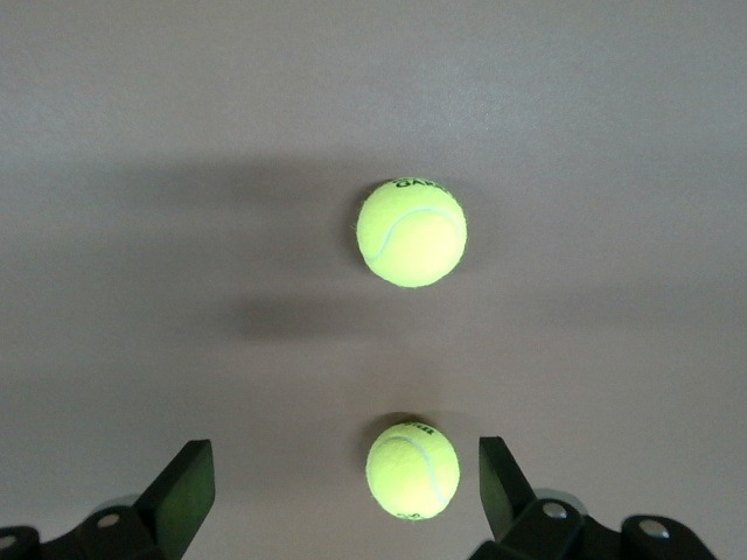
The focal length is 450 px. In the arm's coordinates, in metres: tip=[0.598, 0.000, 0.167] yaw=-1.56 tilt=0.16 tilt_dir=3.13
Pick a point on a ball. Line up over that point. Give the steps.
Ball: pixel (411, 232)
Going straight down, the gripper lands at: (359, 301)
Gap right in the picture: about 0.032 m
Gap up in the picture: about 0.059 m
Picture right, in the arm's axes = (cos(yaw), sin(yaw)) = (cos(-1.56), sin(-1.56)) = (0.011, -1.000)
Picture up, in the arm's axes = (-sin(yaw), cos(yaw)) = (1.000, 0.011)
Move = gap right * picture right + gap up * picture up = 0.032 * (0.011, -1.000) + 0.059 * (1.000, 0.011) = (0.059, -0.031) m
Target = tip + move = (0.598, 0.000) + (0.059, -0.031) = (0.657, -0.031) m
Distance to move = sqrt(0.059^2 + (-0.031)^2) = 0.067 m
Already lined up (within 0.02 m)? 0.067 >= 0.02, so no
